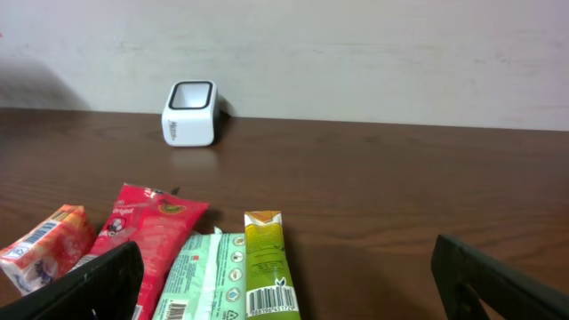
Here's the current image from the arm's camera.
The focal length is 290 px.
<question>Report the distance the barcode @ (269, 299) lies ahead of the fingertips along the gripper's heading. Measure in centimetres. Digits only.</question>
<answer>6.9</answer>
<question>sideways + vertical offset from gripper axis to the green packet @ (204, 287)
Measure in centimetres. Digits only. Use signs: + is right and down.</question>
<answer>(-6.7, 13.4)</answer>
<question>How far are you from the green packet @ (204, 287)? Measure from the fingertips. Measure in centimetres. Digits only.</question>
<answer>18.4</answer>
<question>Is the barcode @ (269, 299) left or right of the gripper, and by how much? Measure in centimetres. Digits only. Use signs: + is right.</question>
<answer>-0.9</answer>
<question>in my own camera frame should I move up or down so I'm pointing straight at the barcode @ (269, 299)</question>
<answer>down</answer>
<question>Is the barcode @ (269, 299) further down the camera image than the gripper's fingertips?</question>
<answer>yes</answer>
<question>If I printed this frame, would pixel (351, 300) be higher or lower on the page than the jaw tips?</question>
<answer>lower</answer>
